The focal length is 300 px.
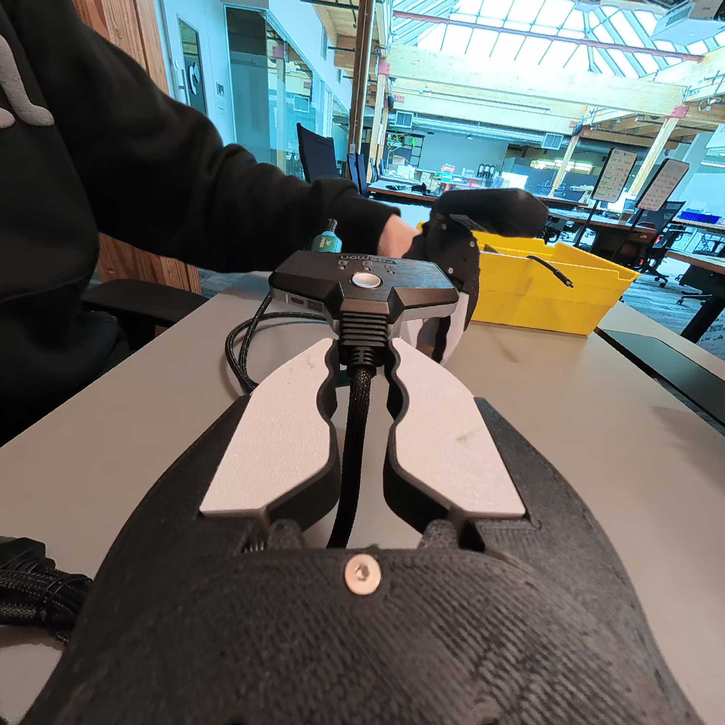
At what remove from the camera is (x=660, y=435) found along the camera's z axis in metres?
0.289

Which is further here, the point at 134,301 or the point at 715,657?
the point at 134,301

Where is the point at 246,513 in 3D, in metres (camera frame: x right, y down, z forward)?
(-0.024, 0.031, 0.063)

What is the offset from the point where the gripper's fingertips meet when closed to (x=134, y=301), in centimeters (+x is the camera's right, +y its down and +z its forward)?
(-32.9, -7.9, 29.4)

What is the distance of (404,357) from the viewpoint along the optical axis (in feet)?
0.372

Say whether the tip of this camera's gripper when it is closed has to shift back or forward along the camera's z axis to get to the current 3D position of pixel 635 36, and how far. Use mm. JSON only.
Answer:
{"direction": "forward", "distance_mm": 4413}

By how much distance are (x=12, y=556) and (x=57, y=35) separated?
388 millimetres

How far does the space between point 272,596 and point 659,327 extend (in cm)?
75.4

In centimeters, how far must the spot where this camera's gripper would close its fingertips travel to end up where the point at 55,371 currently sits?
31.7

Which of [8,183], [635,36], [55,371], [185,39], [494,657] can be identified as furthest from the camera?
[635,36]

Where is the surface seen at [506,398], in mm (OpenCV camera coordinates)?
(144, 37, 305)

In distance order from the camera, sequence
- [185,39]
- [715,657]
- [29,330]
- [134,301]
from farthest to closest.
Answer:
[185,39] → [134,301] → [29,330] → [715,657]

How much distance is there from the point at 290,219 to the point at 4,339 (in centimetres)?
27.5

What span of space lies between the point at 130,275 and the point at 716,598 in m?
1.059

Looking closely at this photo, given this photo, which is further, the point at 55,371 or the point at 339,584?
the point at 55,371

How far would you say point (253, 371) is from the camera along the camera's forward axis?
28.7 cm

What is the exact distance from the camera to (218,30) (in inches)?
154.52

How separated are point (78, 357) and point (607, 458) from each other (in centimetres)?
50.4

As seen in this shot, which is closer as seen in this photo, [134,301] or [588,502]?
[588,502]

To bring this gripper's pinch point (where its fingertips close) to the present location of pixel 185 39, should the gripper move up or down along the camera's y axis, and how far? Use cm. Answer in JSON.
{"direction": "up", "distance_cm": 359.9}

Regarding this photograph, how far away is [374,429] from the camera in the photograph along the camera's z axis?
246mm

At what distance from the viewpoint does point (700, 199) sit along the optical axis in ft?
15.940

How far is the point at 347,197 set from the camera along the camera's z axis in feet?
1.150

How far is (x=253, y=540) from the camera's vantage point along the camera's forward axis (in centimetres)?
6.1

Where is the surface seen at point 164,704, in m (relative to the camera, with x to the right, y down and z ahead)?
(-0.025, 0.042, 0.038)

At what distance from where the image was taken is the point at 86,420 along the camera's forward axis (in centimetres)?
21.6

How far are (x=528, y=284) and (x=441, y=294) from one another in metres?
0.331
